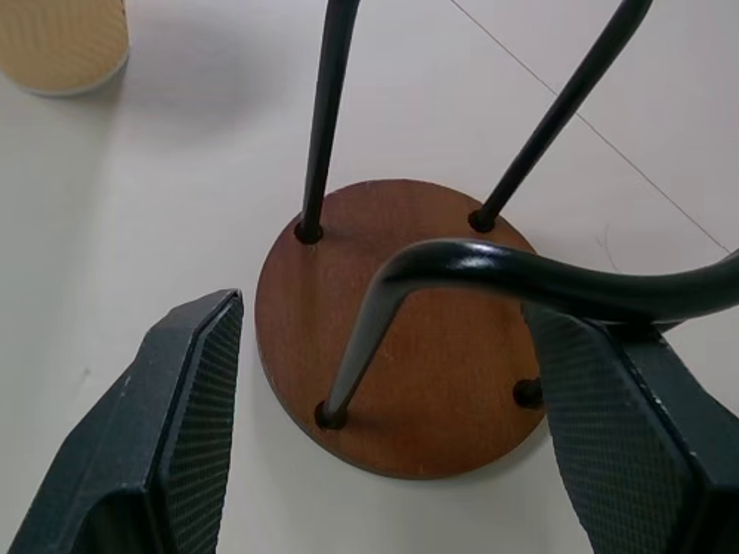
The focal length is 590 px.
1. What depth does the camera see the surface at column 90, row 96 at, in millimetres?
226 mm
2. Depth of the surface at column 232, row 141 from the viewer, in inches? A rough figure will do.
9 in
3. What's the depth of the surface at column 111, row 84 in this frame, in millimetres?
230 mm
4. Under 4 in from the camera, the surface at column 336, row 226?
no
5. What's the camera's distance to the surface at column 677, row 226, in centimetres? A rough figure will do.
25 cm
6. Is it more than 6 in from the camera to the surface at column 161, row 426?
no
